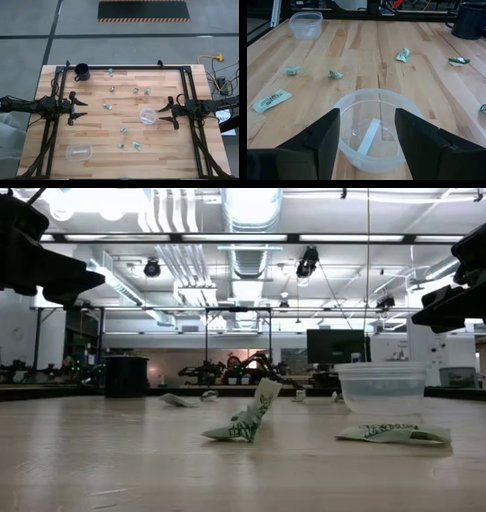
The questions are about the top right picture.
[INFO] the white strip at pixel (368,136) approach depth from the fingertips: 3.7 inches
